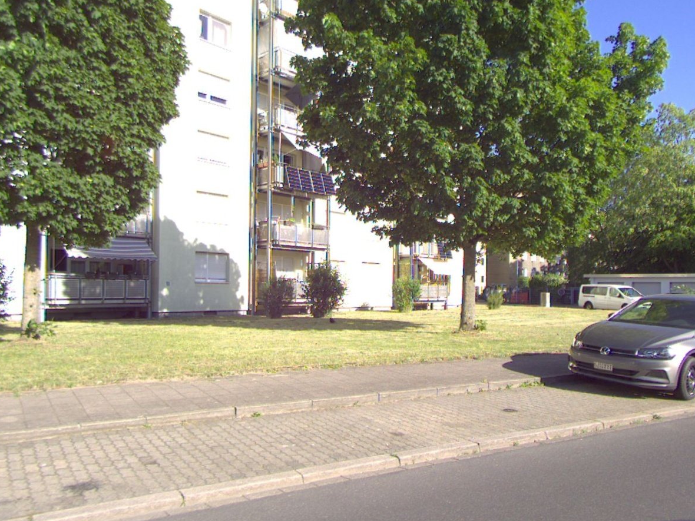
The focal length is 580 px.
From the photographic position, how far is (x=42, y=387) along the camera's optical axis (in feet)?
23.2

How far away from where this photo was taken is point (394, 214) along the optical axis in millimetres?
15465

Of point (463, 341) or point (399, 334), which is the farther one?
point (399, 334)

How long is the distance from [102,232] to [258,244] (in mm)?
17651

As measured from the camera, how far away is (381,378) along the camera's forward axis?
8578 mm

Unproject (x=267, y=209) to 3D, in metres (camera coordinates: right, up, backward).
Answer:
(-3.99, 2.41, -28.50)

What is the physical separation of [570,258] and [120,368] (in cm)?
6633

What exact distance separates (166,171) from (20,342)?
52.1 feet

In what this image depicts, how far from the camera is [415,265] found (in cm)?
4173

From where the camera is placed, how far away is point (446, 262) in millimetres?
40140

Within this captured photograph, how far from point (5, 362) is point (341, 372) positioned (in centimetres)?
531

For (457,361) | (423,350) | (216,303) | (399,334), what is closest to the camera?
(457,361)

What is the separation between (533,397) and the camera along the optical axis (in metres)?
8.16

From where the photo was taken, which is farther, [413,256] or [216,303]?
[413,256]

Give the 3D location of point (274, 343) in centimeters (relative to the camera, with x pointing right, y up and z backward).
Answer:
(-154, -168, -1212)

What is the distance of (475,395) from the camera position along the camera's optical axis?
8146 mm

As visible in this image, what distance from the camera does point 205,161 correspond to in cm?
2745

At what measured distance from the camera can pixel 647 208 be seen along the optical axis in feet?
176

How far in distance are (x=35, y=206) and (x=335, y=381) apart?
6134 millimetres

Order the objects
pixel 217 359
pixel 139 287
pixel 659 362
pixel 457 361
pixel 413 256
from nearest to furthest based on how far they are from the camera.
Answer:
1. pixel 659 362
2. pixel 217 359
3. pixel 457 361
4. pixel 139 287
5. pixel 413 256

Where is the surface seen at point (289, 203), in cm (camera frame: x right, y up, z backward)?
(-326, 306, -3235)

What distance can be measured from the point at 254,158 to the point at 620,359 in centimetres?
2355

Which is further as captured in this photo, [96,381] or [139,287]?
[139,287]
